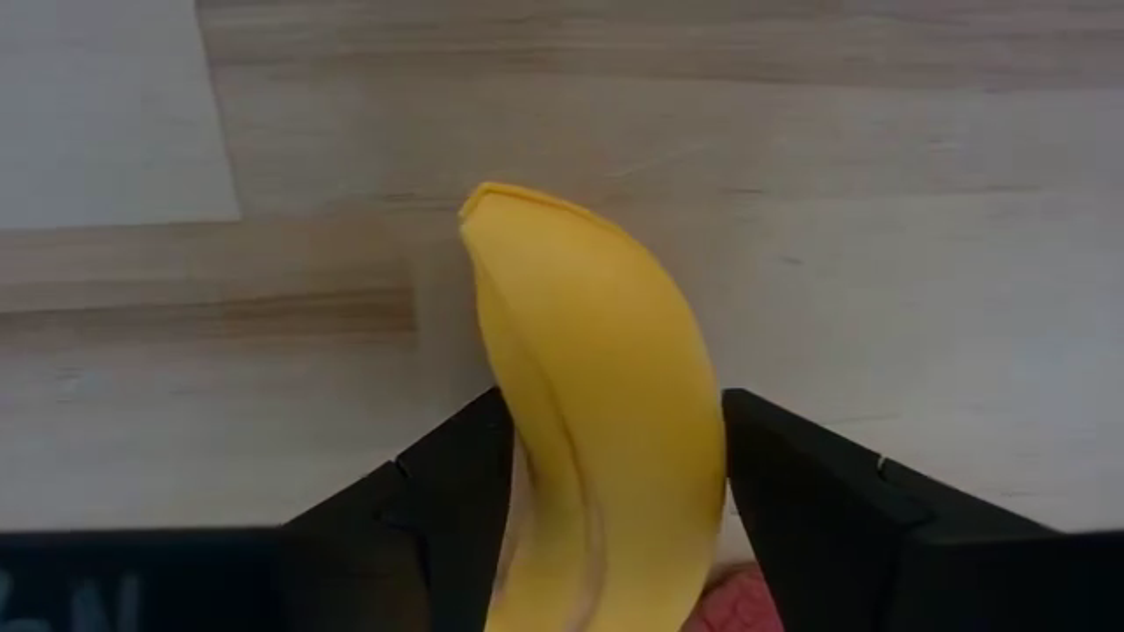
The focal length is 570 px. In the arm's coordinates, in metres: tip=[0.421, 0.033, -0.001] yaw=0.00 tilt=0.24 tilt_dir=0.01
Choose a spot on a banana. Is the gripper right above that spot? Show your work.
Banana: at (594, 348)
Where the gripper would land: (618, 420)
Error right in the picture ~ -0.009 m
Error up in the picture ~ 0.022 m
Picture right, in the arm's axes = (cos(yaw), sin(yaw)) = (cos(0.00), sin(0.00)) = (1.000, 0.000)
Picture up, in the arm's axes = (-sin(yaw), cos(yaw)) = (0.000, 1.000)
Move = error right * picture right + error up * picture up = -0.009 * (1.000, 0.000) + 0.022 * (0.000, 1.000) = (-0.009, 0.022) m
Target = tip + move = (0.421, 0.033) + (-0.009, 0.022) = (0.412, 0.055) m
Length of the move = sqrt((-0.009)**2 + 0.022**2) = 0.024 m
Lined up (within 0.02 m)? 0.024 >= 0.02, so no
